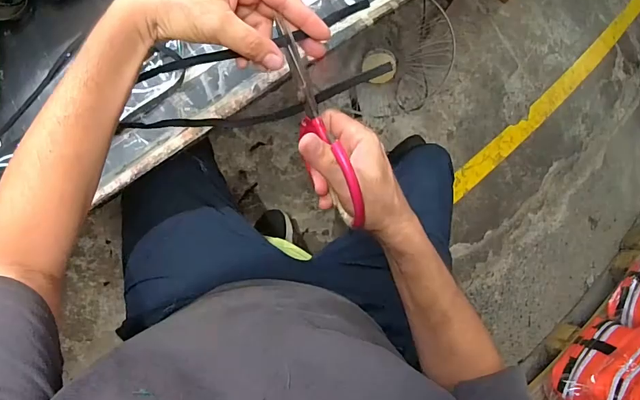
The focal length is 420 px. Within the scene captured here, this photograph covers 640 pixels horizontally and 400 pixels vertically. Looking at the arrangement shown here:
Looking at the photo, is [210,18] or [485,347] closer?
[210,18]

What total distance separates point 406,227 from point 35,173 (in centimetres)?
32.4

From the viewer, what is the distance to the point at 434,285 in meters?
0.397

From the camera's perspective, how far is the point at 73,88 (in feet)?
0.914

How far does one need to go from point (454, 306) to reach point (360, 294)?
170 mm

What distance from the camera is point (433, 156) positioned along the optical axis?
74.7 centimetres

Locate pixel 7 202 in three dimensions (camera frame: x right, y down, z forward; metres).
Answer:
(-0.245, 0.005, 0.268)

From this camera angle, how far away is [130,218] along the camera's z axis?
55.8cm

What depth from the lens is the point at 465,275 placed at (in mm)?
1334

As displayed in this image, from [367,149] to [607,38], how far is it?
197.4 centimetres

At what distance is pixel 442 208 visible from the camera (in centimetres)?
68.0

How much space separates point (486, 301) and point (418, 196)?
0.842 meters

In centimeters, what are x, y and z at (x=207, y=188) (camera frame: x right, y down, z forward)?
(-16.2, -1.6, 59.3)

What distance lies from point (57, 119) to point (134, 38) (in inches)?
3.55

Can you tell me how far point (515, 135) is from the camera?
4.654ft

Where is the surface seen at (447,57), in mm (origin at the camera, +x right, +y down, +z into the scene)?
(459, -476, 1360)

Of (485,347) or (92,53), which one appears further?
(485,347)

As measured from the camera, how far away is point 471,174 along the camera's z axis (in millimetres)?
1364

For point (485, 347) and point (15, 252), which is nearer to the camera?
point (15, 252)

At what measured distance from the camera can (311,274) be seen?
57.1 centimetres

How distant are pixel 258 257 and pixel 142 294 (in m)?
0.168
